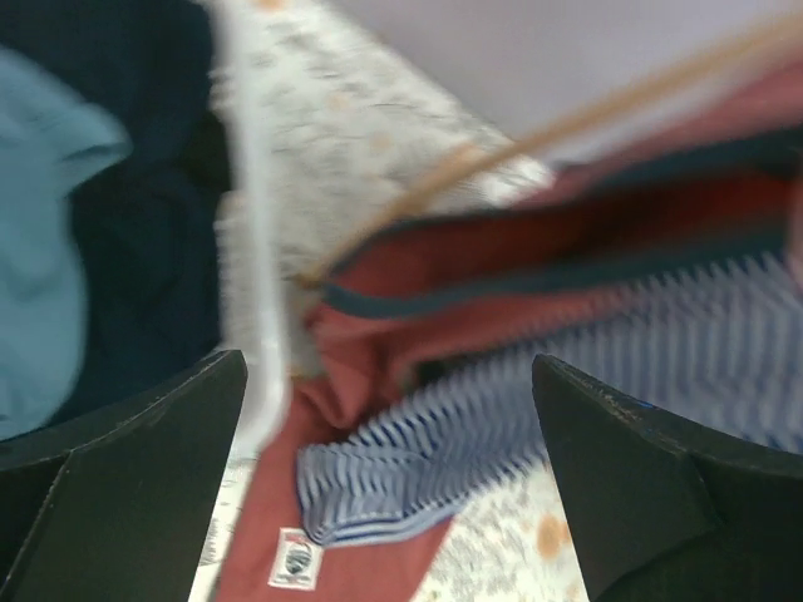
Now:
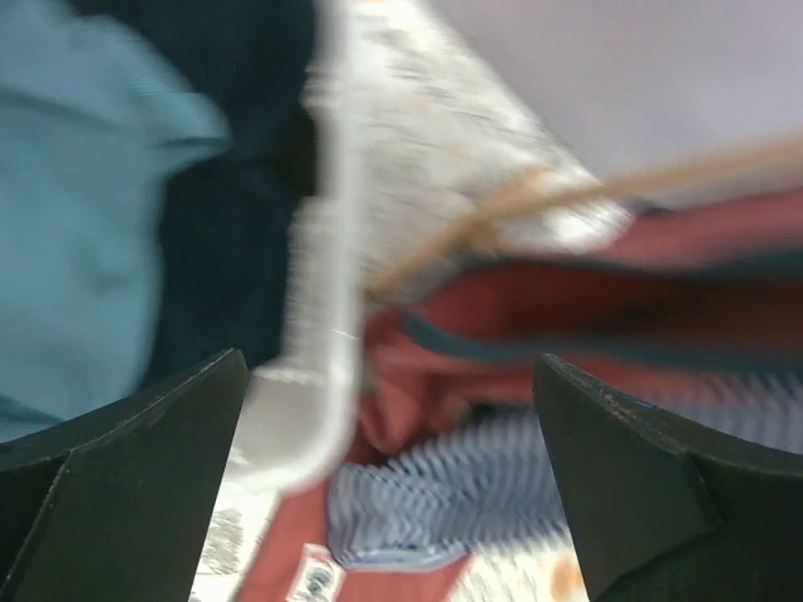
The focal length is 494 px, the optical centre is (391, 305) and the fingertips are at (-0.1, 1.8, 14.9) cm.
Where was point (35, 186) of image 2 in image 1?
out of view
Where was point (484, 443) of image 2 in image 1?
[432, 403]
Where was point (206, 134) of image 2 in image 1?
[106, 142]
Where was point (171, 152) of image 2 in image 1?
[77, 162]
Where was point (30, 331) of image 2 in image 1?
out of view
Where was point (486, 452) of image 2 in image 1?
[434, 411]
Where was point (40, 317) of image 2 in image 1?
out of view
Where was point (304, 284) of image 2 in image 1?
[233, 274]
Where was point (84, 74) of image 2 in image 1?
out of view
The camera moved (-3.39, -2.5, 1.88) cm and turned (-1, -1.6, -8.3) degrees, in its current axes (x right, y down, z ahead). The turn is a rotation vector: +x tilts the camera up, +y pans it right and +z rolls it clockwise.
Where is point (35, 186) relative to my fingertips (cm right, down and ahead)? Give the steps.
In image 1: out of view, so can't triangulate
Depth by eye: about 18.4 cm
Right of the camera: about -13.5 cm
Down from the camera: about -4.5 cm
From the fingertips = (right, down, depth) - fingertips = (-13.5, -4.5, 18.4) - (-0.1, 1.8, 14.9) = (-13.4, -6.3, 3.5) cm
Would closing now pinch that exact spot? no
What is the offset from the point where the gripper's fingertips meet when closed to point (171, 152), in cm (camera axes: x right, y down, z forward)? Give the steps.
In image 1: (77, 162)
Lens distortion: small
Without the rotation = (77, 162) rotated by (1, 1.6, 8.3) degrees = (118, 113)
Parallax in x = 118 - 171 = -53 px
Pixels from centre = 118 - 391 = -273 px
Depth = (focal length * move right - pixels from centre * move ahead) / parallax = (494 * (-3.39) - (-273) * 1.88) / (-53) = (-1674.66 - (-513.24)) / (-53) = -1161.42 / (-53) = 21.9 cm
Right of the camera: about -9.9 cm
Down from the camera: about -6.9 cm
From the fingertips = (right, down, depth) - fingertips = (-9.9, -6.9, 21.9) - (-0.1, 1.8, 14.9) = (-9.8, -8.7, 7.0) cm
Would closing now pinch that exact spot? no
